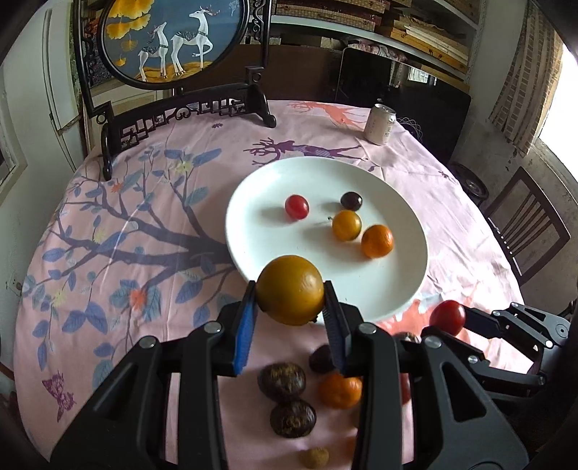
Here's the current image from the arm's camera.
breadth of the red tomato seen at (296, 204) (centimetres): 3
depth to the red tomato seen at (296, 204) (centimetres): 27
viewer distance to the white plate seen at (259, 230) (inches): 10
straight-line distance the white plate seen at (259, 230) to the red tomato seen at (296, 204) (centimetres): 5
